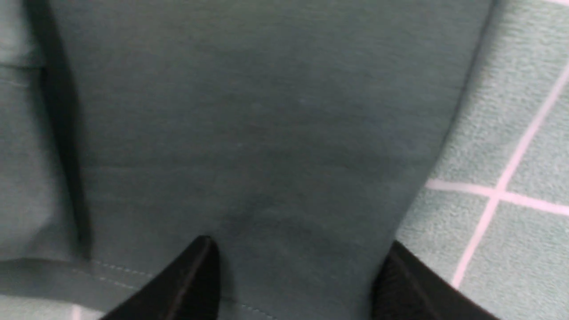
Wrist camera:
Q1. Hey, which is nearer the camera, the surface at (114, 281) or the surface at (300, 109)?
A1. the surface at (300, 109)

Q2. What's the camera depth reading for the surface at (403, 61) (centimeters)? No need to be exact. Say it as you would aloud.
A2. nine centimetres

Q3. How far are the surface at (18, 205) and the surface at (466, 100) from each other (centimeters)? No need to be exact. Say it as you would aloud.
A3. twelve centimetres

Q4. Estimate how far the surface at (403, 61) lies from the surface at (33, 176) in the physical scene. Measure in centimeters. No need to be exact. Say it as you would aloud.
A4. ten centimetres

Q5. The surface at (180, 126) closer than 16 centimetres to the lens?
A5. yes

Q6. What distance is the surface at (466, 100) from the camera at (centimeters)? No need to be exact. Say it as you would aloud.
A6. ten centimetres

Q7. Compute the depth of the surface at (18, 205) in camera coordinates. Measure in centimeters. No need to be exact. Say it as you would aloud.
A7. eleven centimetres

